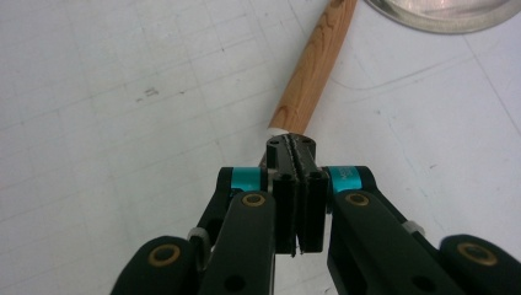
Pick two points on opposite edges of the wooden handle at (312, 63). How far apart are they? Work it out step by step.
Physical span ≈ 1.9 cm
Endpoints: (300, 57), (329, 71)
Apparent span = √((329 - 300)² + (71 - 57)²) = 32 px
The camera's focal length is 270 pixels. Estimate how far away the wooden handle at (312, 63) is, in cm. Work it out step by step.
Distance = focal length × physical span / apparent span = 270 × 1.9 / 32 = 16.0 cm
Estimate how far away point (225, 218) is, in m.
0.061
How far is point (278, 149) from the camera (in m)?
0.087
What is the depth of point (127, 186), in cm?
16.4
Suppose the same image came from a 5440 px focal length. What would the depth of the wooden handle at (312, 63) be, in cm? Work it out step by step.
Distance = focal length × physical span / apparent span = 5440 × 1.9 / 32 = 323.0 cm
